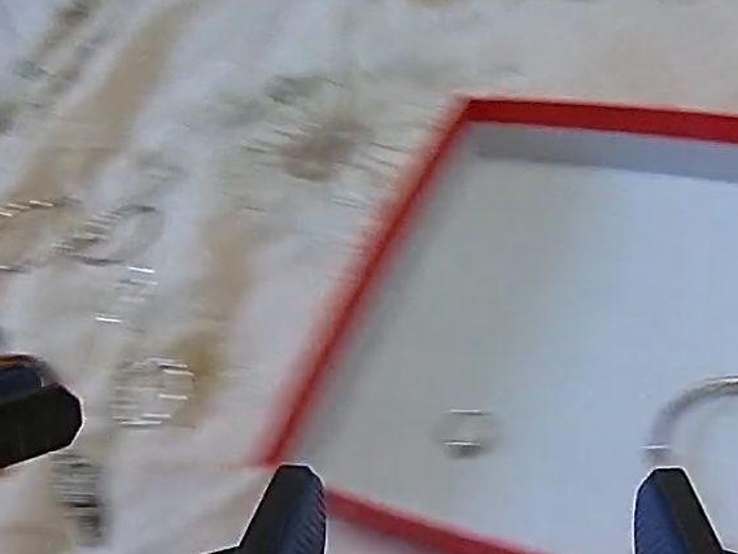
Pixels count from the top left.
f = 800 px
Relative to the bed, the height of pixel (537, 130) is 2 centimeters.
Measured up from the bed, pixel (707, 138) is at 2 centimeters.
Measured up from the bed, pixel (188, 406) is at 0 centimeters.
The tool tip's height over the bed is 14 centimeters.
